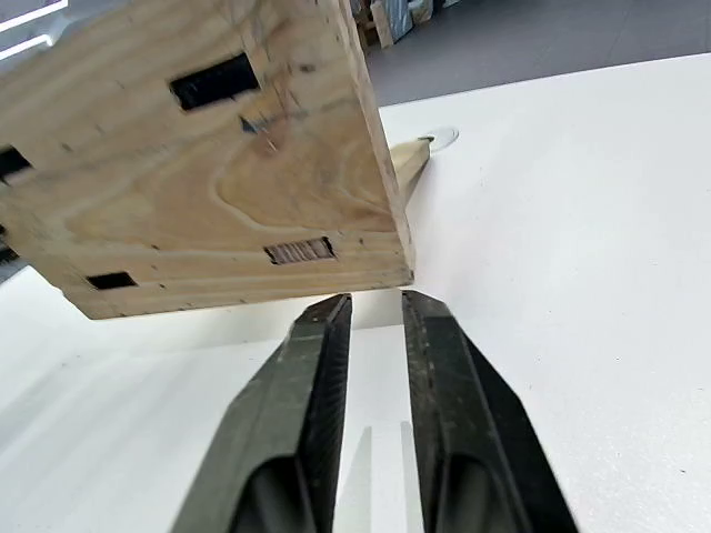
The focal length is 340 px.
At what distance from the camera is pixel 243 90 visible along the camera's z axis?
0.426 ft

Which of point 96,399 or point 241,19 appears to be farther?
point 96,399

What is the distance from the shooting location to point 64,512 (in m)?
0.210

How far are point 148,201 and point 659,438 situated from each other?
244 millimetres

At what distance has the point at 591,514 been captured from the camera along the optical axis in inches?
4.60

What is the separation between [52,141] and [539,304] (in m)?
0.251

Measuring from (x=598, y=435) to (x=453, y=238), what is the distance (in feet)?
0.492

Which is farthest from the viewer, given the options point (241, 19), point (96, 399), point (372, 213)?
point (96, 399)

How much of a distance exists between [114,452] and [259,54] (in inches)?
10.35

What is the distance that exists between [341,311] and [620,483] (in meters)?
0.121

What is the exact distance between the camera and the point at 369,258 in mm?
172

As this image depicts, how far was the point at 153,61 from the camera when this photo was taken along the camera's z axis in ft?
0.417

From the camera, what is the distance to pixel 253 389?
6.3 cm

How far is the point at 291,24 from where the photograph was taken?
0.371 ft

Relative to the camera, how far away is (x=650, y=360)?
0.144 metres

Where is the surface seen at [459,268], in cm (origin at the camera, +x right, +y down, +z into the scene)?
(6.1, -1.0, 22.3)

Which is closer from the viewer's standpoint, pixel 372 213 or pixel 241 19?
pixel 241 19

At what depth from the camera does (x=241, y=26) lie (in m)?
0.114

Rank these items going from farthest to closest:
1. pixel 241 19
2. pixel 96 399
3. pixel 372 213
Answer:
1. pixel 96 399
2. pixel 372 213
3. pixel 241 19

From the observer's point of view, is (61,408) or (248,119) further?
(61,408)

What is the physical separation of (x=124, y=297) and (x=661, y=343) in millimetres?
295

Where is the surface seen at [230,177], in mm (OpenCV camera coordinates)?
(-62, -48, 154)

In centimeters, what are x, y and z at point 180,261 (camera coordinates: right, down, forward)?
(-10.6, -1.2, 19.2)
